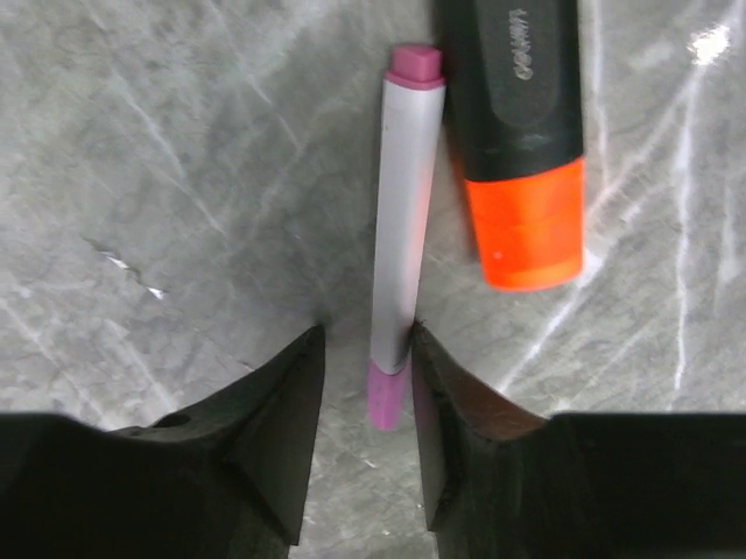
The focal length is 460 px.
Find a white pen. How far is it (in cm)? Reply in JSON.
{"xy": [415, 84], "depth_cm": 9.7}
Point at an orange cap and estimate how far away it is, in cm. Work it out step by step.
Location: (527, 218)
Endpoints: (478, 240), (583, 219)
Size in pixels = sqrt((583 - 478)**2 + (240 - 219)**2) = 107 px
Real size ~ 2.6 cm
Distance = focal length * real size / size in pixels = 460 * 2.6 / 107 = 11.2 cm
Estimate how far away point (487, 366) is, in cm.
16.0
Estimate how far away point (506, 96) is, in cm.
9.2
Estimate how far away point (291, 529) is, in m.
0.095
